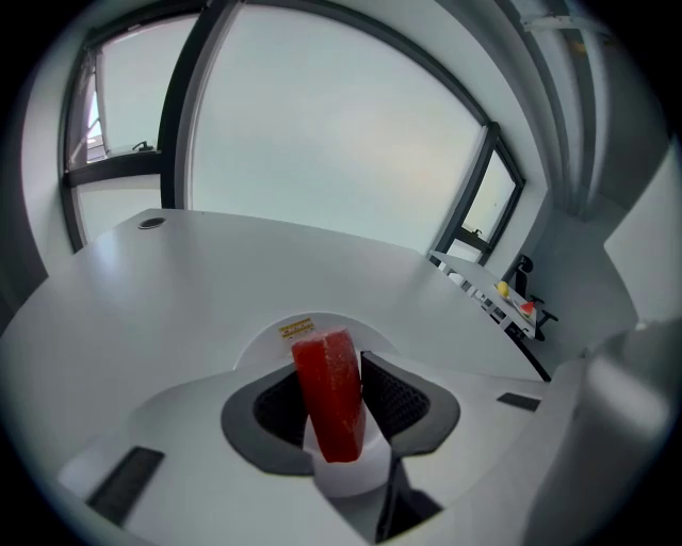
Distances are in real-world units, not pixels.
- Work out how far the spot at pixel (303, 303) is from the spot at pixel (418, 145). Use a full sentence.
- The distance separating the spot at pixel (303, 303) and the spot at pixel (418, 145) is roughly 995 mm.
- What depth does the camera see the spot at pixel (265, 175) at? Use a full sentence.
- The range from the camera to the spot at pixel (265, 175) is 603 mm.
- In this picture, how far from the camera is the spot at pixel (228, 269)? Use a full sentence.
- From the viewpoint of this photo, the spot at pixel (228, 269) is 206 mm away.
- is the spot at pixel (390, 175) further away than 2000 mm from cam
Answer yes or no.
- no
- Camera-wise, the spot at pixel (418, 145) or the spot at pixel (360, 332), which is closer? Use a full sentence.
- Comparing how far the spot at pixel (418, 145) and the spot at pixel (360, 332) are from the camera, the nearer is the spot at pixel (360, 332).
